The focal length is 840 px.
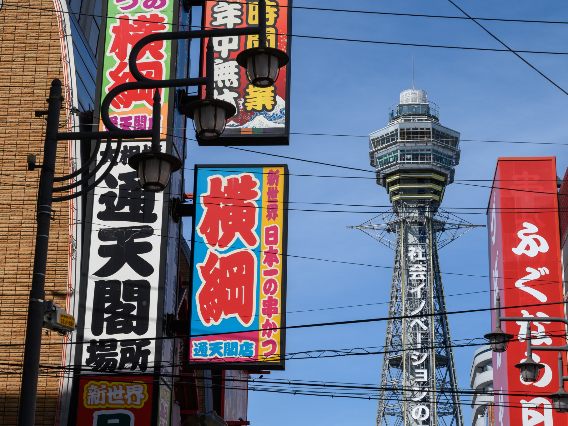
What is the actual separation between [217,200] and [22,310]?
679 centimetres

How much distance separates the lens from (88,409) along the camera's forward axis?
76.6 ft

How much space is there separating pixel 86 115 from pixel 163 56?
345 cm

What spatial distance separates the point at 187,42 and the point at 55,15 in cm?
438

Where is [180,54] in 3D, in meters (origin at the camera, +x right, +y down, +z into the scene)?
(-3.34, -5.11, 26.97)

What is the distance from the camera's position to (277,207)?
2584cm

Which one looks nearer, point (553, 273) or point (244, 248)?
point (244, 248)

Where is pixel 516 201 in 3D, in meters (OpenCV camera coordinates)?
(9.58, -0.46, 34.66)

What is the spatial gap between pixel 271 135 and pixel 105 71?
5.72 m

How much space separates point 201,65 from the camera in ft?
80.5

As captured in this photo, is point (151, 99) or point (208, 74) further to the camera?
point (151, 99)

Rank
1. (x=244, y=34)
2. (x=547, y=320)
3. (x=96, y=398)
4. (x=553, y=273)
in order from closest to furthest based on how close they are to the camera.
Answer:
1. (x=244, y=34)
2. (x=547, y=320)
3. (x=96, y=398)
4. (x=553, y=273)

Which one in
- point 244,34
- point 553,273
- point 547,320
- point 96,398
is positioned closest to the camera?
point 244,34

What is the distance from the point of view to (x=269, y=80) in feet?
36.9

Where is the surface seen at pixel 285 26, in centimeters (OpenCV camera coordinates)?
(4, -590, 2643)

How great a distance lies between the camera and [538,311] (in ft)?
104

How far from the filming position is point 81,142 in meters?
27.0

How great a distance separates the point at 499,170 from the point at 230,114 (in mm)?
25623

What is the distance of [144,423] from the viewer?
23098mm

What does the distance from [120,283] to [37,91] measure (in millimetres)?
6996

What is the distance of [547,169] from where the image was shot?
113 feet

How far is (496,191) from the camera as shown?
35773 millimetres

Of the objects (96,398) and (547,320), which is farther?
(96,398)
